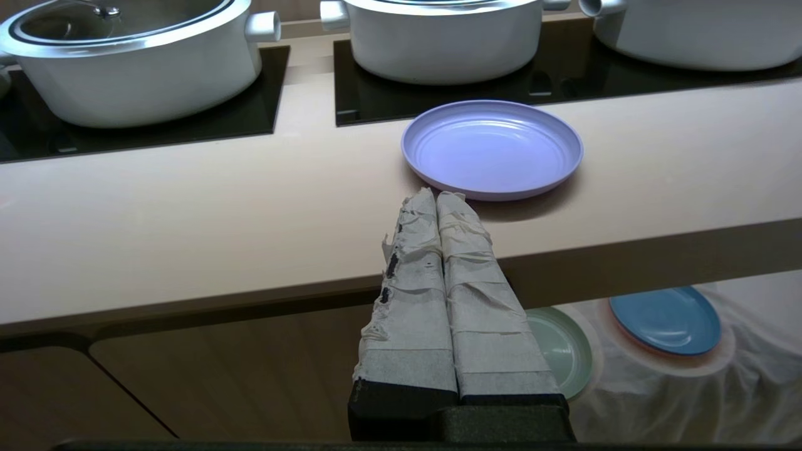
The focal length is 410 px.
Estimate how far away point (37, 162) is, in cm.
52.2
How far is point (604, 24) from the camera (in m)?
0.676
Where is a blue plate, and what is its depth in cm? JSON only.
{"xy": [669, 317], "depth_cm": 76.5}
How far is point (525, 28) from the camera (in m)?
0.569
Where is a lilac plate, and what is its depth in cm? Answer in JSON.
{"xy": [491, 149], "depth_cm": 47.9}
